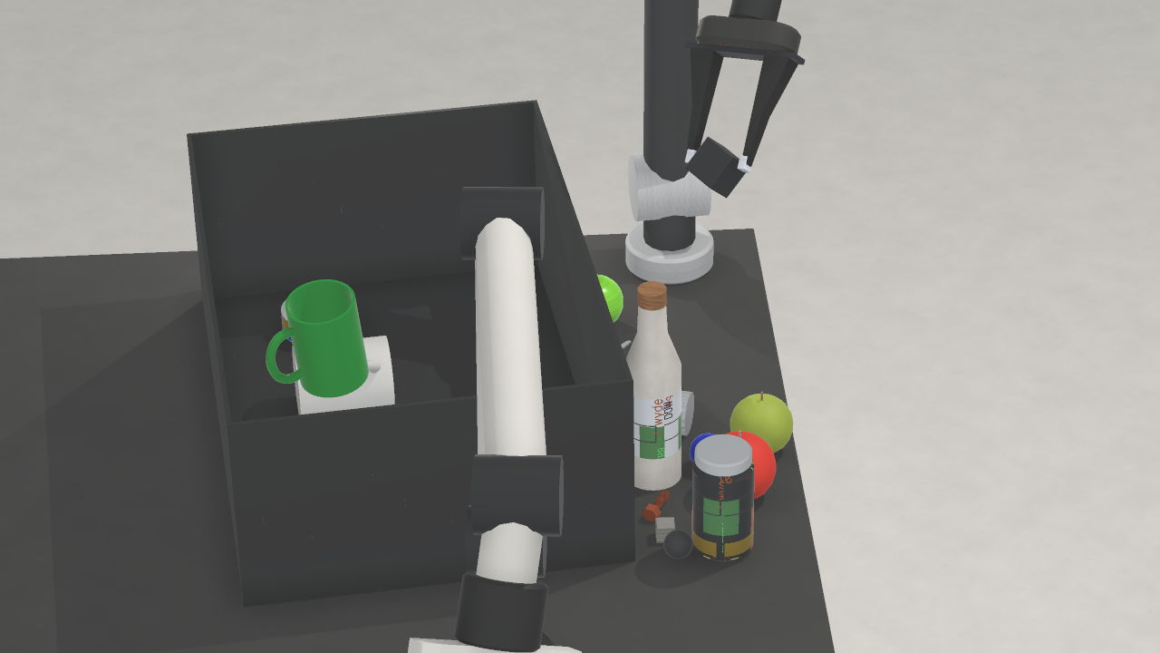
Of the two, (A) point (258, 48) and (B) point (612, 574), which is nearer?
(B) point (612, 574)

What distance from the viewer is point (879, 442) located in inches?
178.75

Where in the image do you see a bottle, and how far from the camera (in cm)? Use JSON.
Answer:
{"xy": [655, 394], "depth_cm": 322.6}

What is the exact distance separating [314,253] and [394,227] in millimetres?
98

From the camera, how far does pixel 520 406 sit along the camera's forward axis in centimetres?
264.2

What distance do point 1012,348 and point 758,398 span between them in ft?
4.92

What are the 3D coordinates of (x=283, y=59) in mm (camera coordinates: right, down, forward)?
(-534, -480, 5604)

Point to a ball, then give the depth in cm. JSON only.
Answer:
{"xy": [678, 544], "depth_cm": 316.8}

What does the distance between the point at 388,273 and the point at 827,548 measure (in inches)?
37.55

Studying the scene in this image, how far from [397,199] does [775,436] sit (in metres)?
0.57

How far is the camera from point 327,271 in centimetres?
363.5

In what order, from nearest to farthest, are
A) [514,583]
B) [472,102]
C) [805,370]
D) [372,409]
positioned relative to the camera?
[514,583], [372,409], [805,370], [472,102]

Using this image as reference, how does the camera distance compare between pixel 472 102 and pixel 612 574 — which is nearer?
pixel 612 574

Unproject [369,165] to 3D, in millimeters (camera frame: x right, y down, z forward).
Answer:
(-241, -184, 3571)

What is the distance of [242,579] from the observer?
3.11 metres

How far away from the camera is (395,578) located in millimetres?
3144

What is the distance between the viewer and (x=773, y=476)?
10.668 ft

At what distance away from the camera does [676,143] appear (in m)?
3.56

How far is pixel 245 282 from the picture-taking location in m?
3.62
